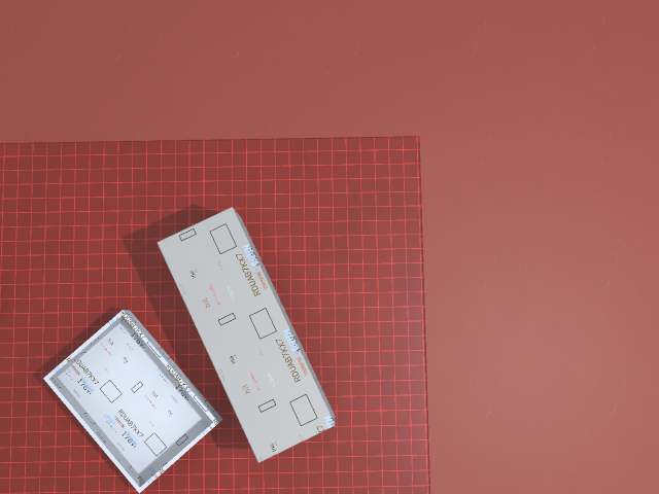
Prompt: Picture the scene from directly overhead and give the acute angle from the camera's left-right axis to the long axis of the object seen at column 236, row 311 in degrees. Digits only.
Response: 64

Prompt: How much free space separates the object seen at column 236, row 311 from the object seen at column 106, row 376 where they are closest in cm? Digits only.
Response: 3.0

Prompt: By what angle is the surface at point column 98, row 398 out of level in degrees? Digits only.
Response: 0

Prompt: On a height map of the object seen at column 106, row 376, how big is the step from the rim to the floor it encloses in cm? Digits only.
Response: 2.8

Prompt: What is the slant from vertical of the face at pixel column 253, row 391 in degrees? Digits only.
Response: 90

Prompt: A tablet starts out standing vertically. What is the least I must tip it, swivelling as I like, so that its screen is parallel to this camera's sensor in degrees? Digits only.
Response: 84

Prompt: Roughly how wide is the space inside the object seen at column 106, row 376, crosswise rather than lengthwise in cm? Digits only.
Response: 10.9

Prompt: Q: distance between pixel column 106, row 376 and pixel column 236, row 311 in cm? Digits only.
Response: 19.8

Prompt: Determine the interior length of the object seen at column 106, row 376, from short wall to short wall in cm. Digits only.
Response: 16.1

